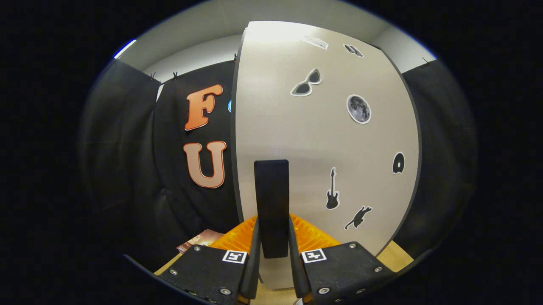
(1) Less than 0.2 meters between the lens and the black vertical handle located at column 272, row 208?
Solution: Yes
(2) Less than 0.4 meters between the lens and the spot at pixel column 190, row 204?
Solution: No
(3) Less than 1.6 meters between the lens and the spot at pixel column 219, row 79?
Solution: Yes
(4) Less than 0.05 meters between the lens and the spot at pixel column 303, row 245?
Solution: No
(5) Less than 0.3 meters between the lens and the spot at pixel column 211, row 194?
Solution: No
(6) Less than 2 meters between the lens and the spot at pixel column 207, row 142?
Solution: Yes
